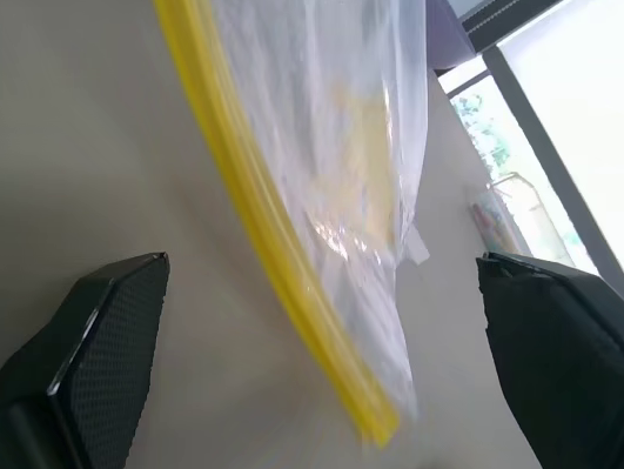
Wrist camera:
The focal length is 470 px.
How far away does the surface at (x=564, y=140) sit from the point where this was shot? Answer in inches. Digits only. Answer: 34.6
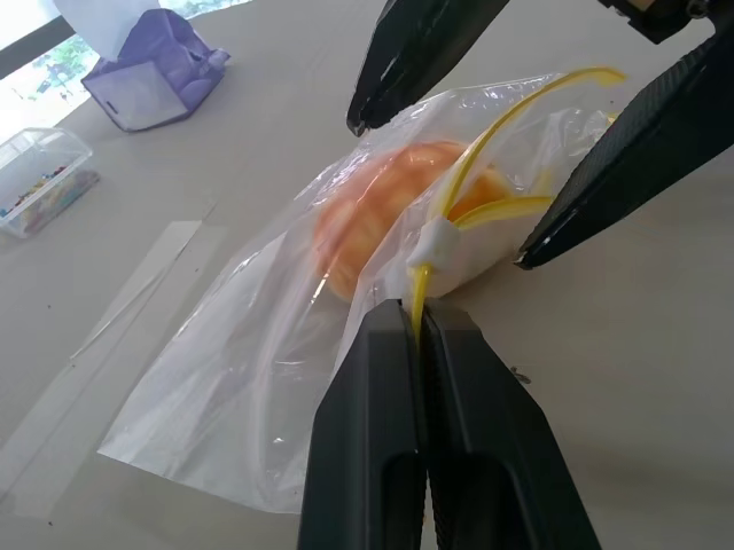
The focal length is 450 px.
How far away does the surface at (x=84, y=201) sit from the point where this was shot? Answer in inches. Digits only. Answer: 16.5
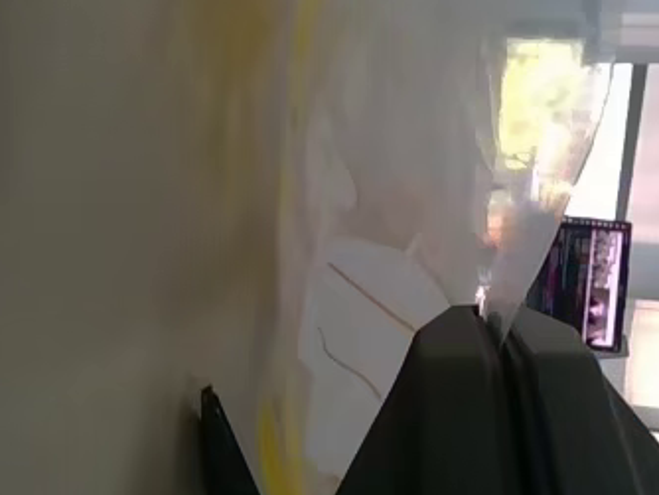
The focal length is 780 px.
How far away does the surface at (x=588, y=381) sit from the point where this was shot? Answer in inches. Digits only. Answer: 2.8
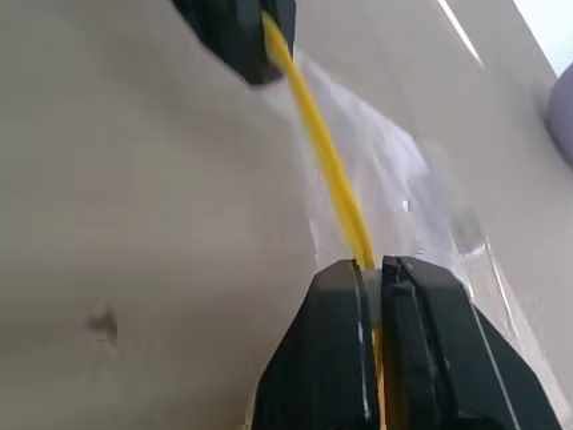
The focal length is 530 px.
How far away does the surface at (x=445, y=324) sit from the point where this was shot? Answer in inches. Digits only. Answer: 2.7
